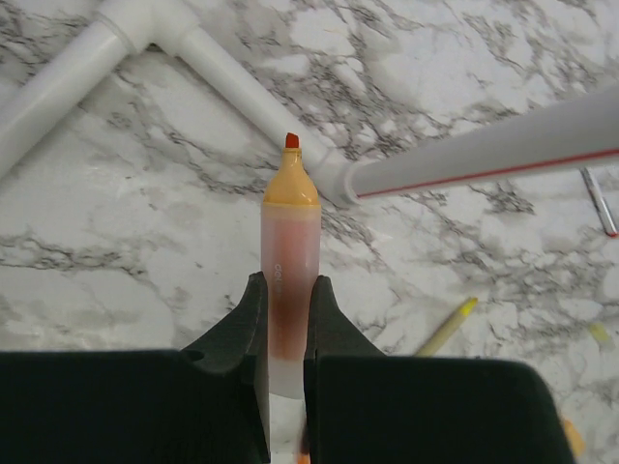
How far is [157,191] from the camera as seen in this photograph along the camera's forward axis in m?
0.28

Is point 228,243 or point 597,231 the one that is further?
point 597,231

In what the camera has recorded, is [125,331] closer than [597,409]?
Yes

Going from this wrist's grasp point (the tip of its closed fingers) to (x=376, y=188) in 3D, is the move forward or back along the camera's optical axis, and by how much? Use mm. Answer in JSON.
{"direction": "forward", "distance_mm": 98}

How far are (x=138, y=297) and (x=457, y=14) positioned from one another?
1.275ft

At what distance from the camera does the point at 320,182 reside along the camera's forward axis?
0.973ft

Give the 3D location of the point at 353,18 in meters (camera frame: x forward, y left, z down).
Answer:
(0.329, -0.036, -0.191)

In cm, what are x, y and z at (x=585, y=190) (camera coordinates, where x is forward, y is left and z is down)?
(44.3, -32.3, -5.4)

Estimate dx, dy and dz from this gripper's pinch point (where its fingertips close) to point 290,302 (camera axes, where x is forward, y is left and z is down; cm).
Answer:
(-3.7, 0.0, 0.1)

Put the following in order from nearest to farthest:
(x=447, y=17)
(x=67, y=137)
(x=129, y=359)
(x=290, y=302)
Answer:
1. (x=129, y=359)
2. (x=290, y=302)
3. (x=67, y=137)
4. (x=447, y=17)

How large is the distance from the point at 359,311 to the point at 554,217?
264 mm

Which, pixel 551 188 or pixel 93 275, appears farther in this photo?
pixel 551 188

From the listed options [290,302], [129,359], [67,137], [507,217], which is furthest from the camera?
[507,217]

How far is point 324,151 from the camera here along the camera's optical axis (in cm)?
29.0

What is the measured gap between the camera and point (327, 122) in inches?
12.68

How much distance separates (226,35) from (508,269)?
13.85 inches

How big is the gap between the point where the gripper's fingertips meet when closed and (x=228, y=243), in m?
0.16

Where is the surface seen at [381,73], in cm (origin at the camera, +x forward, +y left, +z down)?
(34.0, -6.2, -14.7)

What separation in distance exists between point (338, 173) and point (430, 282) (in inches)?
6.06

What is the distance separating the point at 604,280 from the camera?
459 millimetres

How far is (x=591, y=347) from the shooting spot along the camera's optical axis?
17.84 inches

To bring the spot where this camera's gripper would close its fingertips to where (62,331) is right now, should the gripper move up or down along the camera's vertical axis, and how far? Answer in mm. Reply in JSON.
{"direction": "down", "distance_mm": 45}

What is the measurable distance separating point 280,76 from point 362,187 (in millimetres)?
120

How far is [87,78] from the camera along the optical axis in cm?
23.8

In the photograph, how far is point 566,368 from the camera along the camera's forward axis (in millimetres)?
438

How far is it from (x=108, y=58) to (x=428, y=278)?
1.029ft

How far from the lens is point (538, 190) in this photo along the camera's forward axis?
0.41 metres
